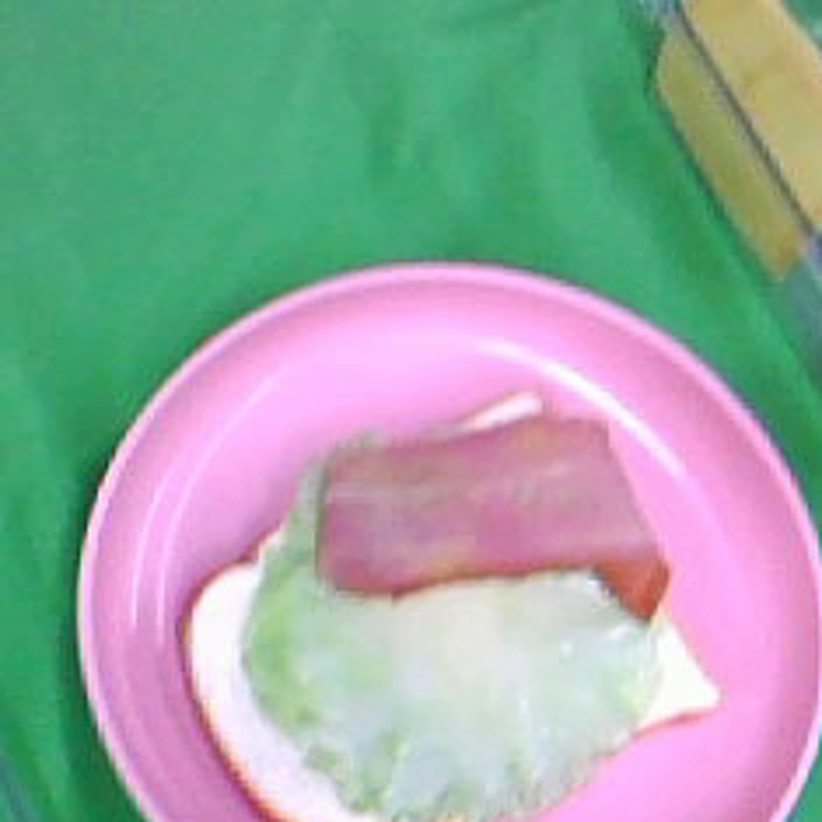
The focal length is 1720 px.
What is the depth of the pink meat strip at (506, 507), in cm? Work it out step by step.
Real span: about 8.8 cm
Edge pixels: (322, 494), (642, 518)
Span in pixels = sqrt((642 - 322)^2 + (518 - 494)^2) = 321 px
Distance = focal length * real span / span in pixels = 1720 * 8.8 / 321 = 47.2 cm
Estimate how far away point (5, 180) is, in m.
0.530
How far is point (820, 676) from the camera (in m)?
0.484
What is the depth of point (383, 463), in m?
0.481
